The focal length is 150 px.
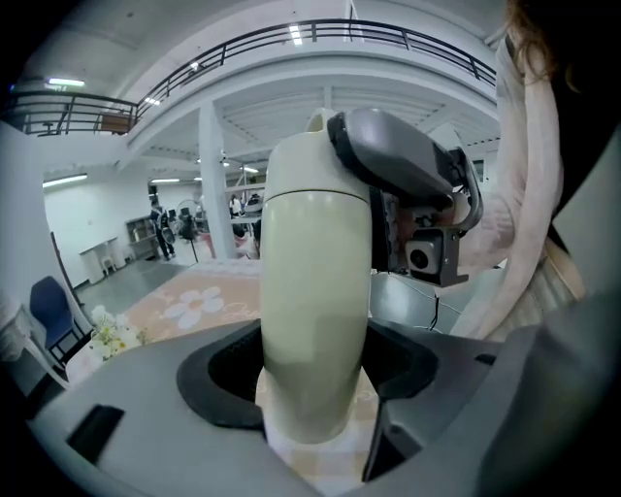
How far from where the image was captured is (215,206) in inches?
65.87

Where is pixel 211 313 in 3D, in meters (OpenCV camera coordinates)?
(-0.256, 0.166, 0.312)

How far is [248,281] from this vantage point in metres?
0.453

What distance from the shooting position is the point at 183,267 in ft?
7.548

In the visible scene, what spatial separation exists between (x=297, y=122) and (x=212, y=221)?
2.687 m

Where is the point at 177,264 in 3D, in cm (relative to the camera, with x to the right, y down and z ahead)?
(-281.5, 35.0, 241.9)

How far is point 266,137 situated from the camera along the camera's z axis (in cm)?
315.2

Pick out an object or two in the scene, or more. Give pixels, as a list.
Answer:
- bottle (315, 320)

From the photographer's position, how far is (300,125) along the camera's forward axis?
106.22 inches

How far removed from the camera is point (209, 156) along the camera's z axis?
4.764 feet

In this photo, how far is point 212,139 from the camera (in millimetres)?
1401

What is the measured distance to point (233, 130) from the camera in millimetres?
2528
